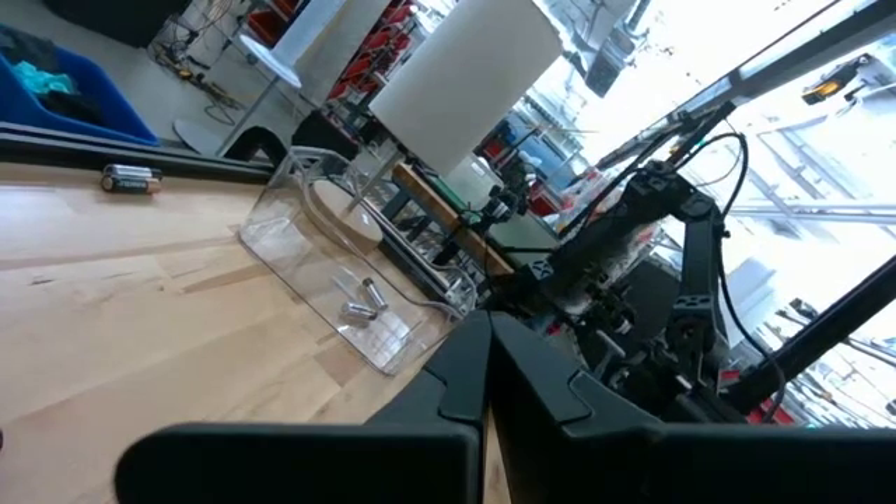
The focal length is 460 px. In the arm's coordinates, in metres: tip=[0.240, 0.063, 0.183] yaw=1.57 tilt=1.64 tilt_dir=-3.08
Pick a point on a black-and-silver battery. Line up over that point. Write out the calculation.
Black-and-silver battery: pixel (356, 312)
Spot straight below the gripper: below the image
Error right in the image ≈ 0.014 m
Error up in the image ≈ 0.395 m
Image right, in the arm's axes = (cos(yaw), sin(yaw)) = (cos(1.57), sin(1.57)) = (0.001, 1.000)
Image up, in the arm's axes = (-sin(yaw), cos(yaw)) = (-1.000, 0.001)
Move = error right × image right + error up × image up = 0.014 × (0.001, 1.000) + 0.395 × (-1.000, 0.001) = (-0.395, 0.014) m
Target = tip + move = (0.240, 0.063) + (-0.395, 0.014) = (-0.155, 0.077) m
Length of the move = √((-0.395)² + 0.014²) = 0.395 m
Already lined up (within 0.02 m)? 0.395 ≥ 0.02, so no
